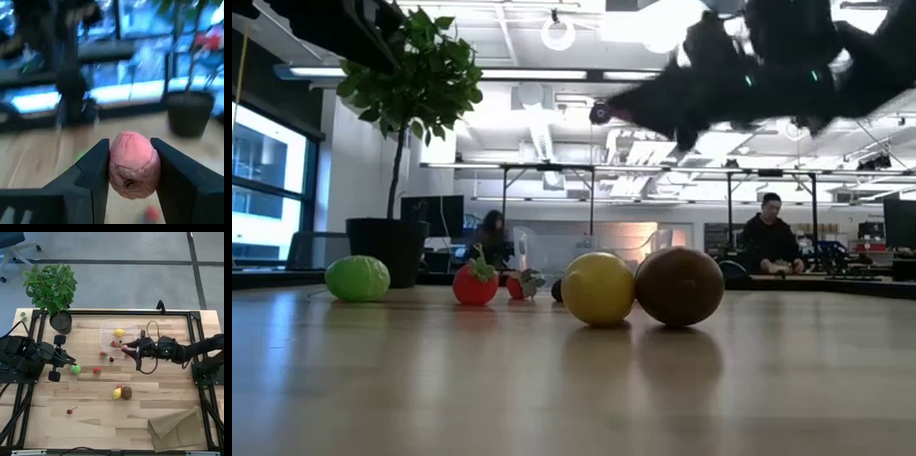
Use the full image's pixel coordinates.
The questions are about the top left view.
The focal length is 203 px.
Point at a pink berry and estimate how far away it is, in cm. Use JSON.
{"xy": [129, 165], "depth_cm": 7.9}
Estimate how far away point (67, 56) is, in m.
0.331
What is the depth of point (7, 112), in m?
0.580
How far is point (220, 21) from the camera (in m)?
2.454
